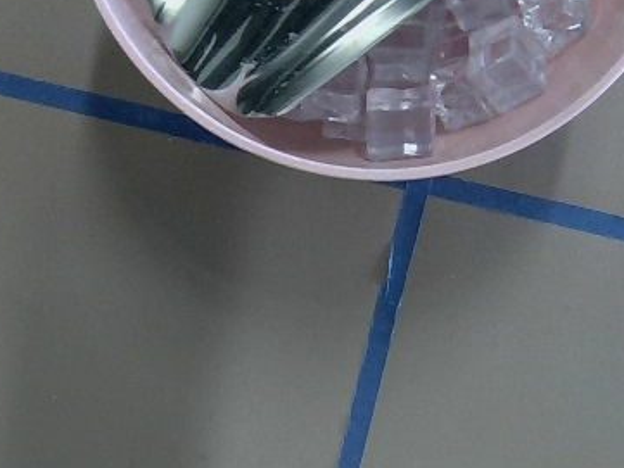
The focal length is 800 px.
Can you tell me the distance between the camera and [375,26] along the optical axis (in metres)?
0.27

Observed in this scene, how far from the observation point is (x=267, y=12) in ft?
0.93

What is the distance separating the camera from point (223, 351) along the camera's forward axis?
1.138 feet

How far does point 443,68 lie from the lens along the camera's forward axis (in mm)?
305

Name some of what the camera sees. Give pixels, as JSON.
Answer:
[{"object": "pink bowl", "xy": [417, 151]}]

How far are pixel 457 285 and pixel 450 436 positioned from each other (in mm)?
66

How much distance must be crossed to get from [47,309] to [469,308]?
0.18 meters

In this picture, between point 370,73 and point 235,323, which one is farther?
point 235,323

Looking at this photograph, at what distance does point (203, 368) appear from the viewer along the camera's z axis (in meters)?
0.35

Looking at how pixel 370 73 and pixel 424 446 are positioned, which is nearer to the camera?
pixel 370 73

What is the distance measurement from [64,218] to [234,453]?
0.13m

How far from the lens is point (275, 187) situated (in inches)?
13.81

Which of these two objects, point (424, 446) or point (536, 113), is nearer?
point (536, 113)

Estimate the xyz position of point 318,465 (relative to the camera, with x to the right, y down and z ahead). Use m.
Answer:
(0.003, 0.102, 0.345)

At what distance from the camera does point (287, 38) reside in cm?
28.3

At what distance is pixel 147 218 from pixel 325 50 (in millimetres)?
118

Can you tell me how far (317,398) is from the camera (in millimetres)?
346

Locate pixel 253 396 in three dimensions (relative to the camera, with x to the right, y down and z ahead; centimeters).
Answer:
(-2.6, 7.1, 34.6)
